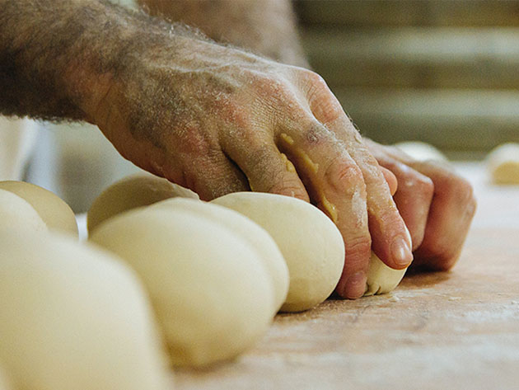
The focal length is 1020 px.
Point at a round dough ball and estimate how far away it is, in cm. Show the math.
Pixel: (194, 280)
Opposite edges: (127, 213), (254, 341)
Size in pixels = √((254 - 127)² + (341 - 213)²) = 180 px
Actual size ≈ 7.5 cm
Distance from the camera = focal length × actual size / size in pixels = 1020 × 7.5 / 180 = 42.5 cm
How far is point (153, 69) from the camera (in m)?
0.617
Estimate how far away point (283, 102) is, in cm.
58.9
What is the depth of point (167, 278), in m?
0.420
